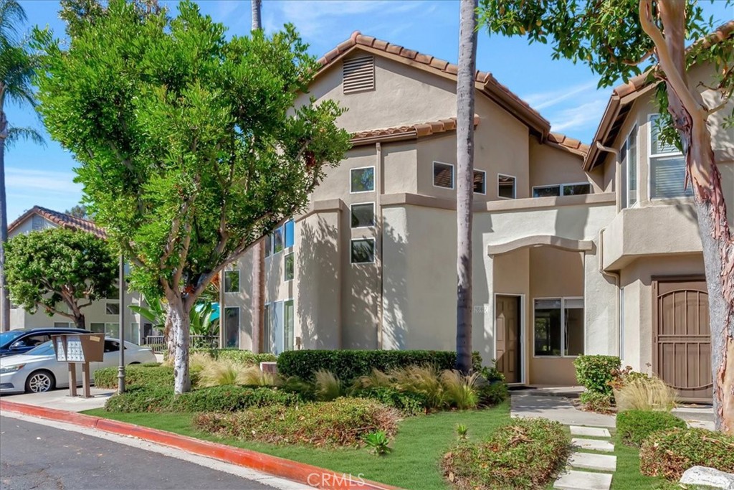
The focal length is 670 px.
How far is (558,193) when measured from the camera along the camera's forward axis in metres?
20.2

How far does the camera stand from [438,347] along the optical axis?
1722 cm

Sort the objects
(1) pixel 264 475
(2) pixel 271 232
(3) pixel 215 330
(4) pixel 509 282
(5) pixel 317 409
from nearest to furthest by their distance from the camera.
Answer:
(1) pixel 264 475, (5) pixel 317 409, (2) pixel 271 232, (4) pixel 509 282, (3) pixel 215 330

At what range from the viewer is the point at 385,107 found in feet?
65.9

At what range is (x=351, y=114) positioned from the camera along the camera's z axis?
2038 centimetres

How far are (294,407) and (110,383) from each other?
28.8 ft

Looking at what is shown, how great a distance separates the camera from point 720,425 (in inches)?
341

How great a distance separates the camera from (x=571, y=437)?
34.7 feet

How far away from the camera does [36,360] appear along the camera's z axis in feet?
61.8

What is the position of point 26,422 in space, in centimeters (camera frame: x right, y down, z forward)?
(-699, 364, 1382)

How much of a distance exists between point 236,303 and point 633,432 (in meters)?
15.8

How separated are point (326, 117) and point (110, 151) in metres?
4.66

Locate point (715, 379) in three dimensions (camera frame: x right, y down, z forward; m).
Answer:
(4.54, 1.75, 8.80)

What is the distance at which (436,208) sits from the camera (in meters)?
17.7

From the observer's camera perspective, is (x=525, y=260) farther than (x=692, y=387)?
Yes

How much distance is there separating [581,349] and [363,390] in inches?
301

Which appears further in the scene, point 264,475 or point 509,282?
point 509,282

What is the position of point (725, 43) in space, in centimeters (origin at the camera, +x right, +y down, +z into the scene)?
(547, -308, 1030)

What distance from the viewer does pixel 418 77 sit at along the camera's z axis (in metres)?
19.8

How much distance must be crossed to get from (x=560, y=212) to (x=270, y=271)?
9.42 m

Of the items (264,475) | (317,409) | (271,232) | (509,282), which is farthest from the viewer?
(509,282)

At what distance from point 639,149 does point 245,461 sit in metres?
9.48

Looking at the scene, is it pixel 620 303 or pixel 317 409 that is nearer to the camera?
pixel 317 409
